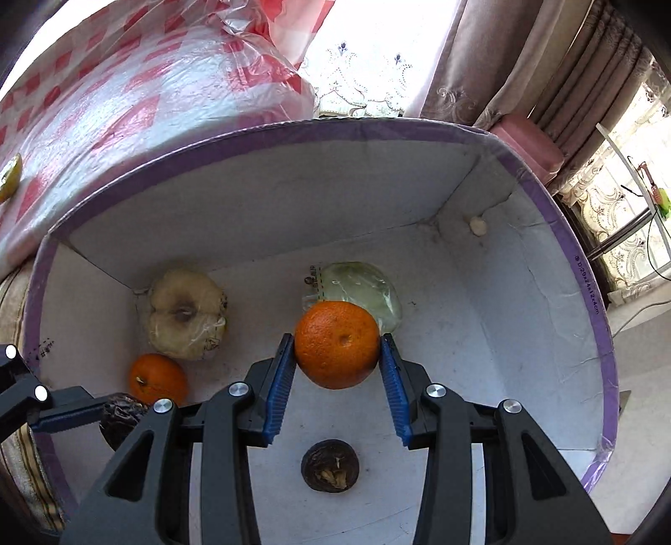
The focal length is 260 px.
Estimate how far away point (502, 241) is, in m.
0.17
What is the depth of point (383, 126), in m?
0.12
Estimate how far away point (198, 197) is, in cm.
12.6
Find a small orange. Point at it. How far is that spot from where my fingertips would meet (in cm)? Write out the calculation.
Where the fingertips would meet: at (339, 348), depth ≈ 12.9 cm
Small orange: at (336, 339), depth ≈ 10.5 cm
Ahead = object depth − fingertip depth = 10.5 − 12.9 = -2.4 cm
Right of the fingertips ≈ -0.2 cm
Down from the fingertips ≈ -1.1 cm
Total distance = √(ahead² + right² + down²) = √((-2.4)² + (-0.2)² + (-1.1)²) = 2.6 cm
